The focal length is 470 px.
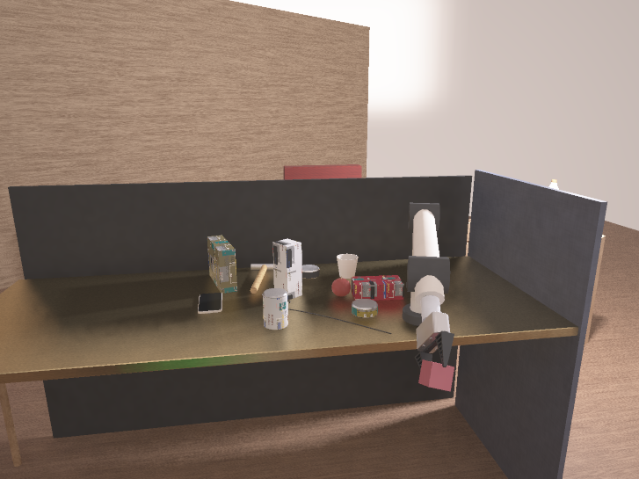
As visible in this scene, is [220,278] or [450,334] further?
[220,278]

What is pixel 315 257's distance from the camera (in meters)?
2.091

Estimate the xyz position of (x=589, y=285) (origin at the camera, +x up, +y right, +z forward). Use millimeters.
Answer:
(-134, 792, 1385)

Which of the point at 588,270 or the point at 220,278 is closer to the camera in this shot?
the point at 588,270

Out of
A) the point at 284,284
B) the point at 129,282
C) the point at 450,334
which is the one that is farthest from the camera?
the point at 129,282

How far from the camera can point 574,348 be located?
145.4cm

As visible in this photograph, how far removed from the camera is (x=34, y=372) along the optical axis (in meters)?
1.203

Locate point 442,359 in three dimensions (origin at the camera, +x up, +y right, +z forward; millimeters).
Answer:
(-236, 241, 924)

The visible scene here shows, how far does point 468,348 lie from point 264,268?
102.1 centimetres

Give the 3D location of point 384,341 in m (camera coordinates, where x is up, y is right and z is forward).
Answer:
(-0.290, 0.185, 1.346)

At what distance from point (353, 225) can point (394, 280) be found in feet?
1.589

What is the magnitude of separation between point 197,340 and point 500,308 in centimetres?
97.7

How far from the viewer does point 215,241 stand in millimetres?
1784

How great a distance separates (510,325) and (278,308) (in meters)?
0.708

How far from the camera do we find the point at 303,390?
7.403 feet

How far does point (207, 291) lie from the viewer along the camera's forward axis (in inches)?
67.86

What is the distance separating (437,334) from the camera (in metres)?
0.962

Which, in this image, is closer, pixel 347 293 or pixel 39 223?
pixel 347 293

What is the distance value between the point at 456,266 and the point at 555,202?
1.824ft

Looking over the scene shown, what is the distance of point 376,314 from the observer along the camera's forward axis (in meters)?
1.511

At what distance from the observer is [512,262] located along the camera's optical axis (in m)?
1.774

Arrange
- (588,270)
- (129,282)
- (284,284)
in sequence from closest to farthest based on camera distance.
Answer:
(588,270) < (284,284) < (129,282)

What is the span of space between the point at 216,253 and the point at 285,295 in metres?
0.414
